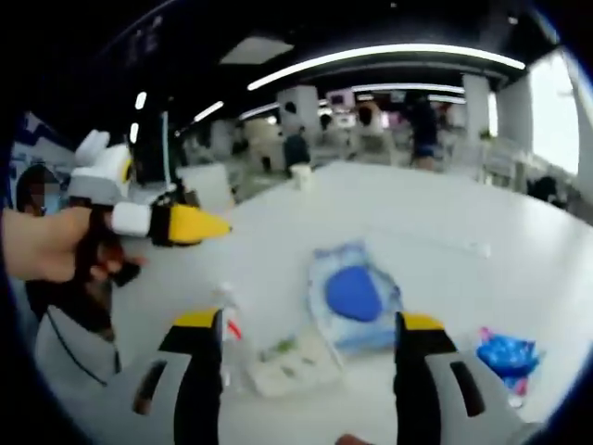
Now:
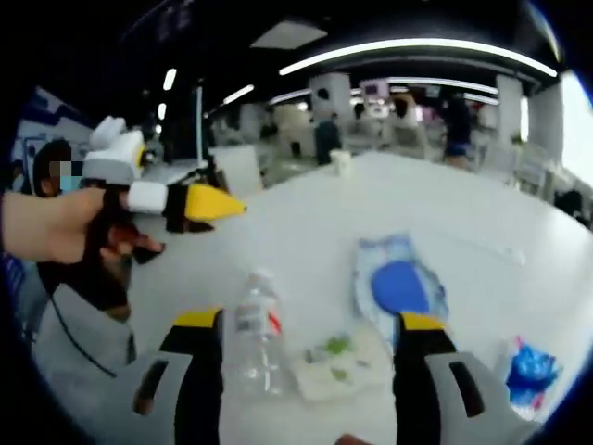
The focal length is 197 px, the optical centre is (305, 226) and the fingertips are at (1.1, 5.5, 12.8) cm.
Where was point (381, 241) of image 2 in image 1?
[335, 249]
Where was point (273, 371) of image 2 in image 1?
[232, 371]
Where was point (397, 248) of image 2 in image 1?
[352, 255]
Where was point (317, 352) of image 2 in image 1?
[269, 353]
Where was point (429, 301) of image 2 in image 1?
[383, 302]
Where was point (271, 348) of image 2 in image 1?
[231, 351]
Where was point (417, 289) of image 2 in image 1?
[370, 292]
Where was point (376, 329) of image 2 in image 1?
[326, 331]
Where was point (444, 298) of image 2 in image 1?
[399, 298]
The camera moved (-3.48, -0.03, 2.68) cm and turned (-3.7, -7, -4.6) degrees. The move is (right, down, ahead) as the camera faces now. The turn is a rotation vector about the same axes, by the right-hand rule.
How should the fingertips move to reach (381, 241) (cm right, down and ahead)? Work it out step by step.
Match in image 1: (335, 249)
Lens distortion: too large to triangulate
Estimated depth ≈ 31.4 cm
Right of the camera ≈ 12.8 cm
Down from the camera ≈ 2.5 cm
Offset = (right, down, depth) - fingertips = (12.8, 2.5, 31.4) - (1.1, 5.5, 12.8) = (11.7, -3.0, 18.6) cm
Between the fingers? no
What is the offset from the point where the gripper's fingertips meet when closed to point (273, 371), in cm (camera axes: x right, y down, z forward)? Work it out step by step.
Match in image 1: (232, 371)
Lens distortion: too large to triangulate
Estimated depth ≈ 15.6 cm
Right of the camera ≈ -3.1 cm
Down from the camera ≈ 14.4 cm
Offset = (right, down, depth) - fingertips = (-3.1, 14.4, 15.6) - (1.1, 5.5, 12.8) = (-4.2, 8.9, 2.8) cm
Between the fingers? no
